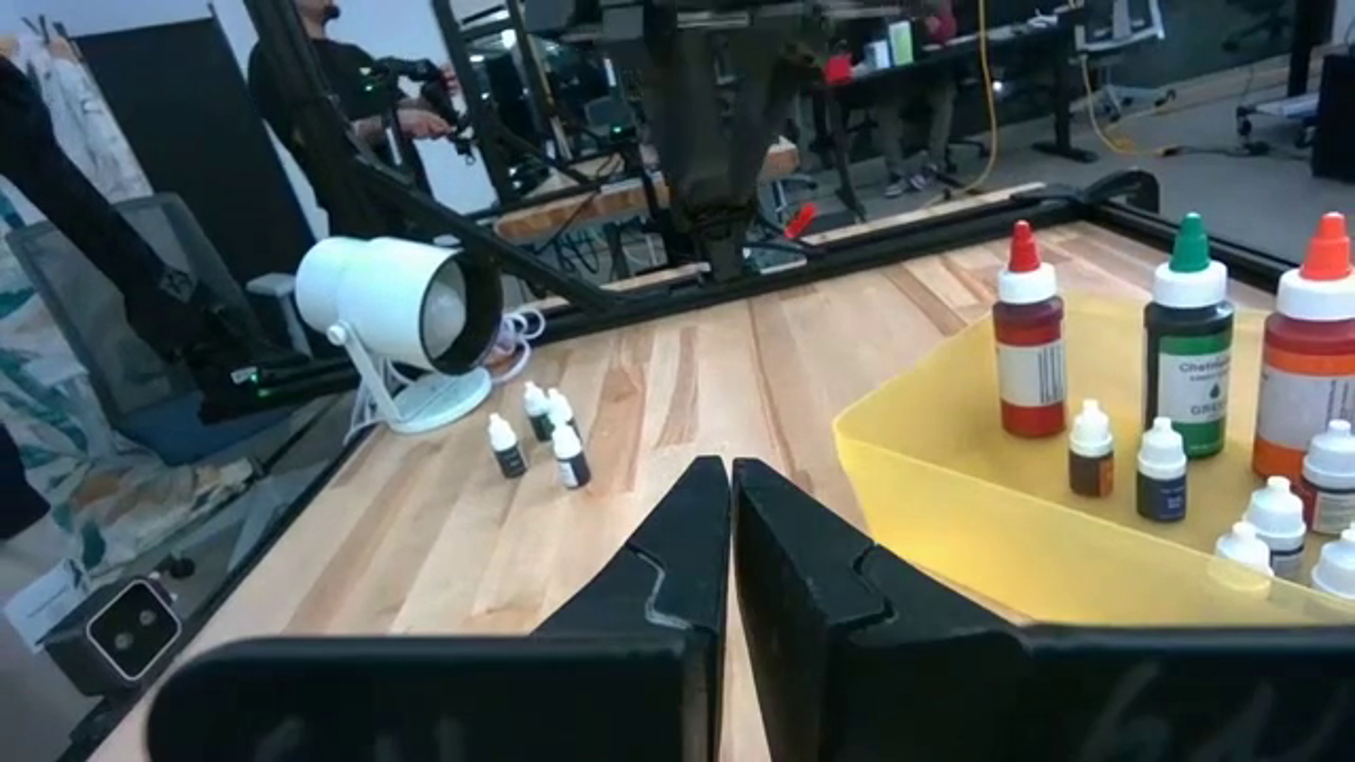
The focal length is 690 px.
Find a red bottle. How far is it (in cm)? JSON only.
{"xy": [1032, 335], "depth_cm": 36.0}
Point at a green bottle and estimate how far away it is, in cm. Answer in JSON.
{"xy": [1186, 341], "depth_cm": 31.1}
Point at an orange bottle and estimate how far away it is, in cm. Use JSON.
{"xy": [1313, 350], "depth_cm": 27.7}
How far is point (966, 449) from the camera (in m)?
0.39
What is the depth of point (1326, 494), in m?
0.27
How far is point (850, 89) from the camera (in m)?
3.72
